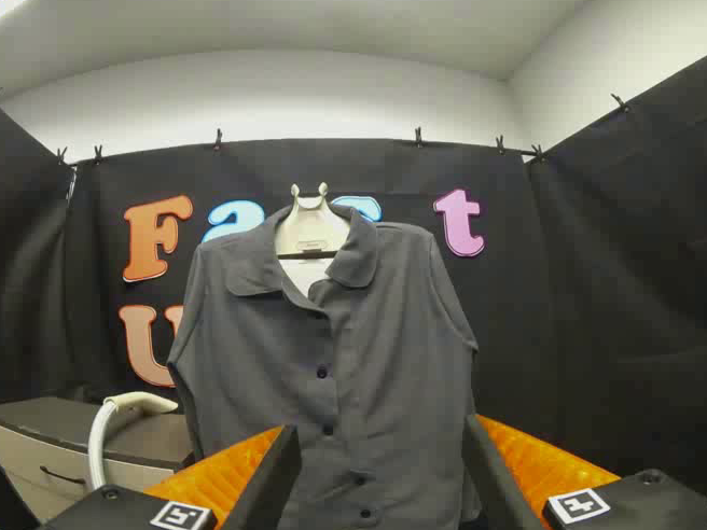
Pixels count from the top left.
- lens-to-mannequin at x=315, y=225 distance: 572 millimetres
- more distant: the shirt at x=335, y=387 or point x=503, y=167: point x=503, y=167
- lens-to-point x=473, y=65 distance: 1793 millimetres
